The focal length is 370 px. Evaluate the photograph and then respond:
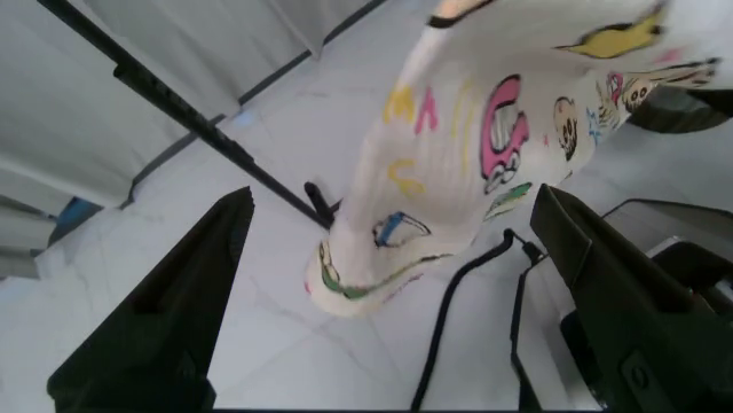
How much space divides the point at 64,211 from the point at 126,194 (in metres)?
0.261

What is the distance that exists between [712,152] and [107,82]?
1.725m

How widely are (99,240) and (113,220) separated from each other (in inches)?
3.61

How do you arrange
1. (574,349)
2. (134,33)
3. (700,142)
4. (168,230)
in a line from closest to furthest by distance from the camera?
(574,349), (700,142), (134,33), (168,230)

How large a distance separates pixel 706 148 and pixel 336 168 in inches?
38.99

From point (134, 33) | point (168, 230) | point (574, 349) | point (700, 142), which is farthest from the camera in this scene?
point (168, 230)

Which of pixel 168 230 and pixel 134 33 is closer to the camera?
pixel 134 33

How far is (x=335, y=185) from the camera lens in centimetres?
121.6

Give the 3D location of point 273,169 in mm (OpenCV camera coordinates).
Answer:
(-320, -143, 1316)

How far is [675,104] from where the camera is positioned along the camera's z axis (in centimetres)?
80.8

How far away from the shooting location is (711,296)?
2.146 feet

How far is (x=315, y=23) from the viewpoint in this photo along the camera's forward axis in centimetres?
135.3

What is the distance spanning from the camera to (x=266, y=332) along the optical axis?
1.105m

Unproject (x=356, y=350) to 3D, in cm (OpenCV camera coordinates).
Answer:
(-1.9, 38.0, 100.5)

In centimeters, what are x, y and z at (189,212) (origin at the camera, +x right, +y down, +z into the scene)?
(-63.8, 1.1, 135.8)

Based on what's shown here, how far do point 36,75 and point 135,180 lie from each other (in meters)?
0.487

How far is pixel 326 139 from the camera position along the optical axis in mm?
1286

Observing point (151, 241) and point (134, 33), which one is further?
point (151, 241)

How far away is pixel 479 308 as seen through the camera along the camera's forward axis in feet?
3.117

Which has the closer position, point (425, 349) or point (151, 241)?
point (425, 349)

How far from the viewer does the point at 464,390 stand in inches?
35.17

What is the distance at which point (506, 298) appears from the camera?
3.077ft

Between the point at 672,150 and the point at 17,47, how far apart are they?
1.756m
